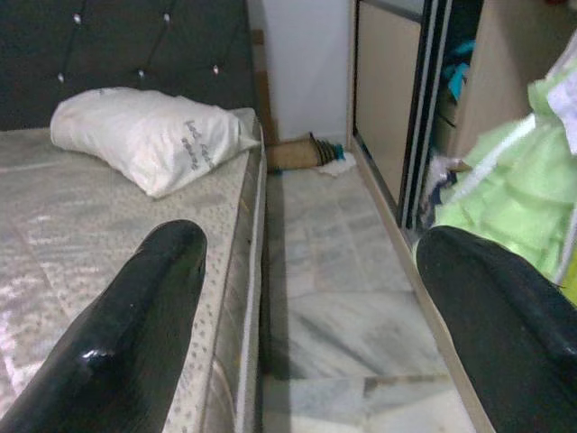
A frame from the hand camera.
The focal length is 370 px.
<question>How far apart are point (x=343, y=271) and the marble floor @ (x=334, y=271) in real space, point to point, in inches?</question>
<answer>1.2</answer>
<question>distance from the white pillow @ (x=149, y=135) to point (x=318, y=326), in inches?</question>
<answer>26.9</answer>
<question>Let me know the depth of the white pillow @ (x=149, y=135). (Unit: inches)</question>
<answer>36.0</answer>
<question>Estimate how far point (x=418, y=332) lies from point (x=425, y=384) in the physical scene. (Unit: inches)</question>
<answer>5.8</answer>
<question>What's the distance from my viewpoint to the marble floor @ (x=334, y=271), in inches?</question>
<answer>47.6</answer>
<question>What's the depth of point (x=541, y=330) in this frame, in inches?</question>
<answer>2.3</answer>
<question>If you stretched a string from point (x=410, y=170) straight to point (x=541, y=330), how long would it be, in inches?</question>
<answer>43.6</answer>
